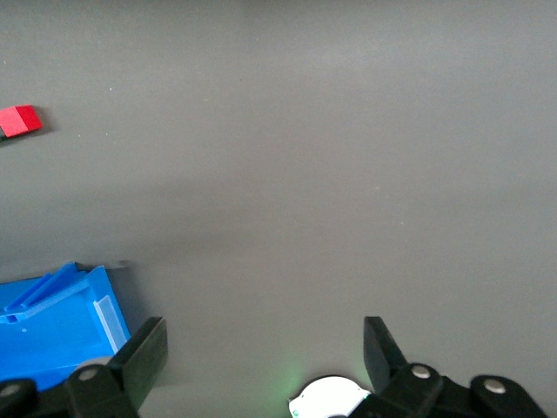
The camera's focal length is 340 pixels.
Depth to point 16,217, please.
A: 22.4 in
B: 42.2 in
A: 22.4 in
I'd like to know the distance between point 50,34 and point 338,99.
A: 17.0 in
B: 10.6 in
A: 17.0 in
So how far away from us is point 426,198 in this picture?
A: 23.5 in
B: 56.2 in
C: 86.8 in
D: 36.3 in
A: 23.5 in
